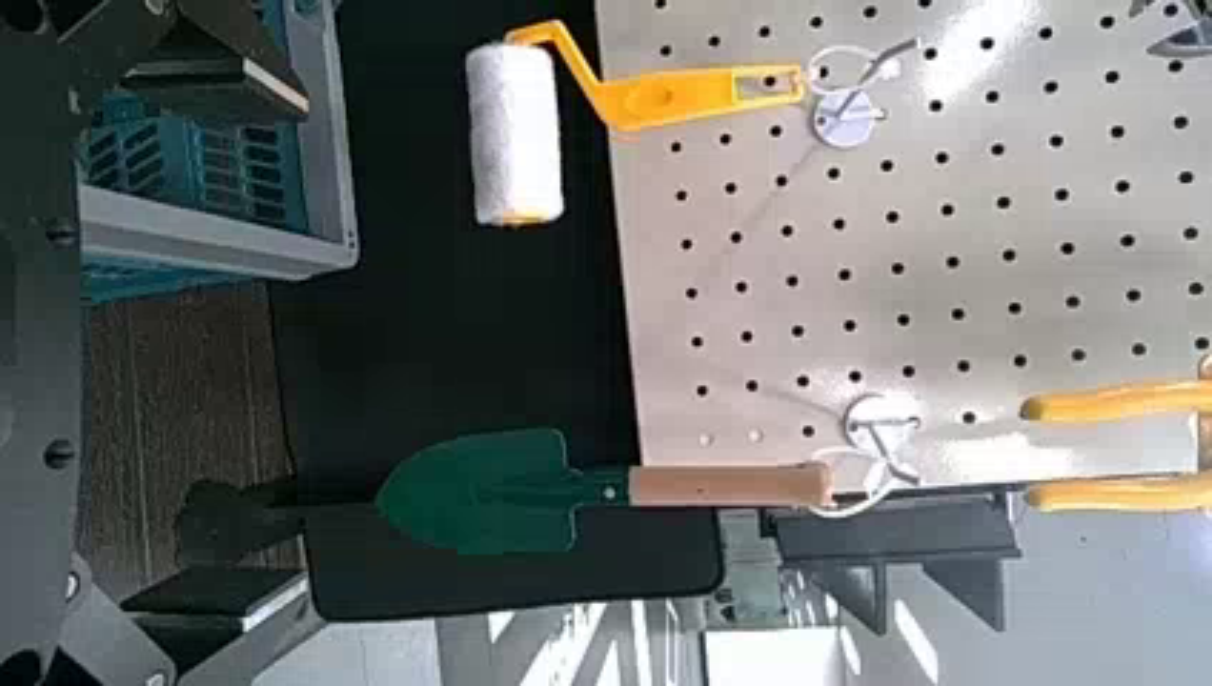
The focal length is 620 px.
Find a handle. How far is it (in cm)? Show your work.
Location: (667, 487)
Endpoints: (630, 491), (830, 484)
Size in the image = sqrt((830 - 630)^2 + (491 - 484)^2) = 200 px
Real size ≈ 8.7 cm
Depth = focal length * real size / size in the image = 620 * 8.7 / 200 = 27.0 cm
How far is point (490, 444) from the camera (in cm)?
28.9
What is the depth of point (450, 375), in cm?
41.3
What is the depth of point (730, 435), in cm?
35.8
